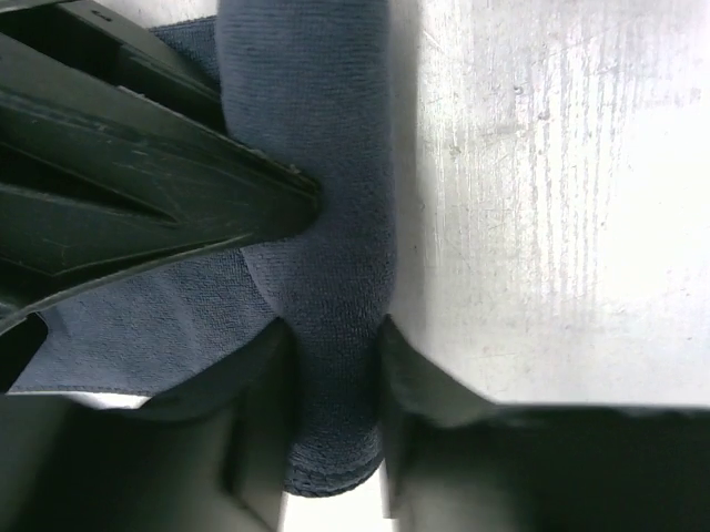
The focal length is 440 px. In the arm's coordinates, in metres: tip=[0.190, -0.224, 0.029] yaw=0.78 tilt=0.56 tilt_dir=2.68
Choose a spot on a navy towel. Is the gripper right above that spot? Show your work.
Navy towel: pixel (302, 65)
Where the gripper would land: (338, 321)
Offset right in the picture ≈ -0.005 m
Offset up in the picture ≈ 0.078 m
Picture right, in the arm's axes = (cos(yaw), sin(yaw)) = (cos(0.78), sin(0.78)) = (0.711, 0.703)
Picture up, in the arm's axes = (-sin(yaw), cos(yaw)) = (-0.703, 0.711)
Move = offset right × picture right + offset up × picture up = -0.005 × (0.711, 0.703) + 0.078 × (-0.703, 0.711) = (-0.058, 0.052) m
Goal = tip + move = (0.190, -0.224) + (-0.058, 0.052) = (0.132, -0.172) m
Length of the move = √((-0.058)² + 0.052²) = 0.078 m
Lined up (within 0.02 m)? 0.078 ≥ 0.02, so no
